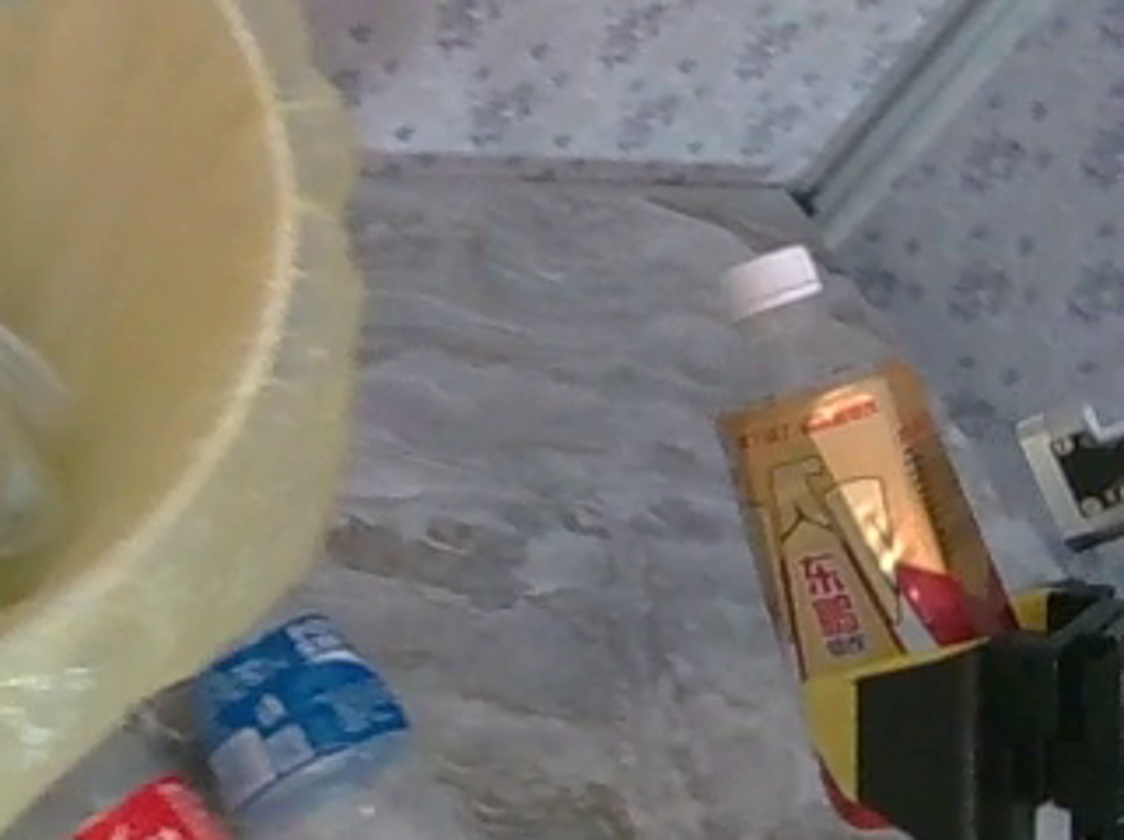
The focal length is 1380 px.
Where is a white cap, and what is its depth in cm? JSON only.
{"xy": [772, 281], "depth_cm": 43.5}
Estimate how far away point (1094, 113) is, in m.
0.852
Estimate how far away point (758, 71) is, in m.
0.867
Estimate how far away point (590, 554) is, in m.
0.637
